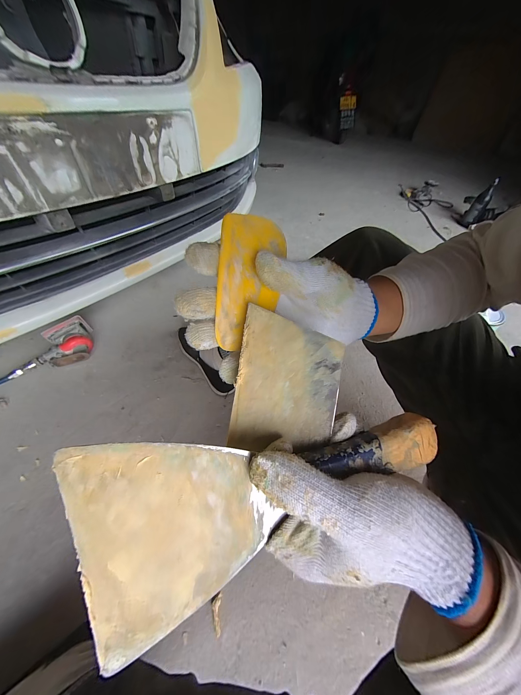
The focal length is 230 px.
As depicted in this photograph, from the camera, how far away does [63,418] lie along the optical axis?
55.2 centimetres

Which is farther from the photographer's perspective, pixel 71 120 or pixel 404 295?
pixel 71 120

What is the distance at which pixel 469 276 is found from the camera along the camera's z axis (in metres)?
0.270

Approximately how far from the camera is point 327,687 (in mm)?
327

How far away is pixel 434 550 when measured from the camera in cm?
13.1

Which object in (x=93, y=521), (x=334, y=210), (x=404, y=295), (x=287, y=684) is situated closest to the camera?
(x=93, y=521)

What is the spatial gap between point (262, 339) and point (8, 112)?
45.6 centimetres

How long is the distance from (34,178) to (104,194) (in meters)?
0.094

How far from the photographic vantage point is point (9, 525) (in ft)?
1.375

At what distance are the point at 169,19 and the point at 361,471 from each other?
86.9cm

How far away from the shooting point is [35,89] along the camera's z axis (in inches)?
12.29

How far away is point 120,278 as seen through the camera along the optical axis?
20.47 inches

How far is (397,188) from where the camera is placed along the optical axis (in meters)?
2.070

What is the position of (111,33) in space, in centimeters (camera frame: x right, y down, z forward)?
(-29.8, -62.6, 46.3)

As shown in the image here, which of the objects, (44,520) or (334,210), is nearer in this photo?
(44,520)

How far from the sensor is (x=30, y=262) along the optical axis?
15.41 inches

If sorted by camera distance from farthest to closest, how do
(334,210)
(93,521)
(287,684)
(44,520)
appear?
(334,210)
(44,520)
(287,684)
(93,521)

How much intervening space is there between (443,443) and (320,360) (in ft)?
0.926

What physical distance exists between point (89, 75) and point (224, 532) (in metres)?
0.635

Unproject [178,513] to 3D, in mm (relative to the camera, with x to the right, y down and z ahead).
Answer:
(-47, 96, 134)

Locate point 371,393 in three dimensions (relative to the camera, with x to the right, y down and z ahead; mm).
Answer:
(311, 128, 651)

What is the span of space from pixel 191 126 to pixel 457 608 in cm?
75.4

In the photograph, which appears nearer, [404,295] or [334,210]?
[404,295]
